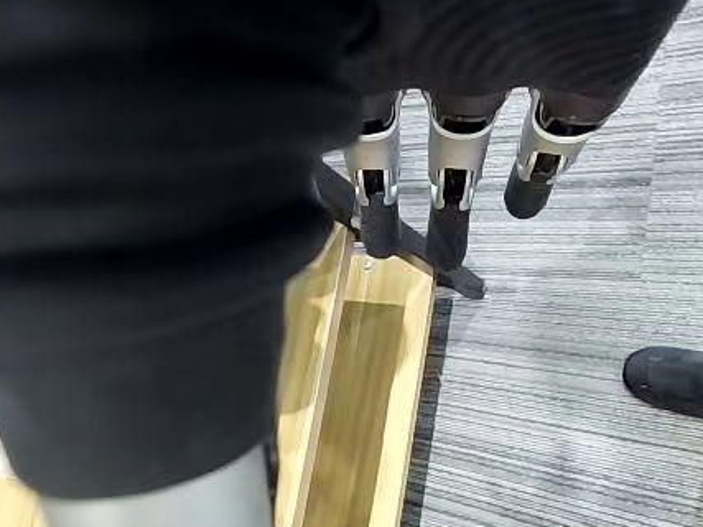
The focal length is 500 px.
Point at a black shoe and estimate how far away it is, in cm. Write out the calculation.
Position in the image: (690, 381)
Opposite edges: (683, 414), (692, 351)
Apparent size = sqrt((692 - 683)^2 + (414 - 351)^2) = 64 px
Actual size ≈ 6.4 cm
Distance from the camera = focal length * actual size / apparent size = 500 * 6.4 / 64 = 50.0 cm
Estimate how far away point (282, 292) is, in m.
0.061
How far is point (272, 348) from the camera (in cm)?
6.3
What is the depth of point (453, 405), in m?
0.616
